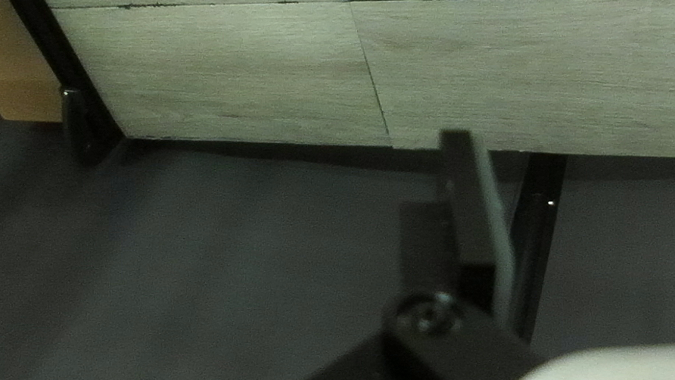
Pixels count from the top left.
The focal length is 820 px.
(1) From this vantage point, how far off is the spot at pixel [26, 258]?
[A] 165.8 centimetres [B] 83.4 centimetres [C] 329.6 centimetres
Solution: B
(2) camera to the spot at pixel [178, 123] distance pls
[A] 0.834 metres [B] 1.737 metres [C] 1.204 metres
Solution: A
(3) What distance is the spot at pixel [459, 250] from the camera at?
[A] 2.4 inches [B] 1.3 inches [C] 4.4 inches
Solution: C
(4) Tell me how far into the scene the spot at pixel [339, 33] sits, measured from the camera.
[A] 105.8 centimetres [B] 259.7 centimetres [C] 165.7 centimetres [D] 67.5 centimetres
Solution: D
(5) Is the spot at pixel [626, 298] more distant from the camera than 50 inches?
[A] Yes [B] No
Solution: B
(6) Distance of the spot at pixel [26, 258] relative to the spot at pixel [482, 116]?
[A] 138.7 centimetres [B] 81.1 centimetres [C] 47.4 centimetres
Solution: C
